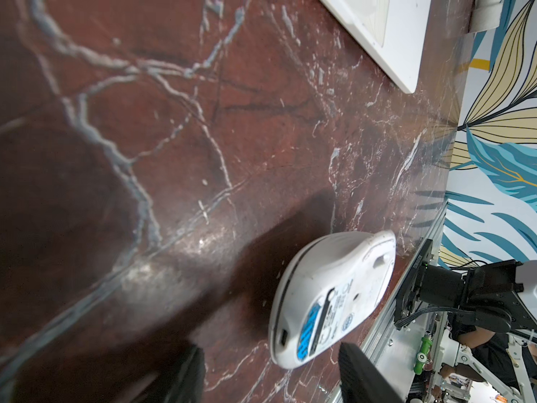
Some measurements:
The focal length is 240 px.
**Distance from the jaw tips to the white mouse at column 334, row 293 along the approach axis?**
Moving straight along its axis, the tool tip reaches the level of the white mouse at column 334, row 293 after 1.0 inches.

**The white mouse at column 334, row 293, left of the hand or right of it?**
Aligning the TCP with the white mouse at column 334, row 293 requires a shift to the right.

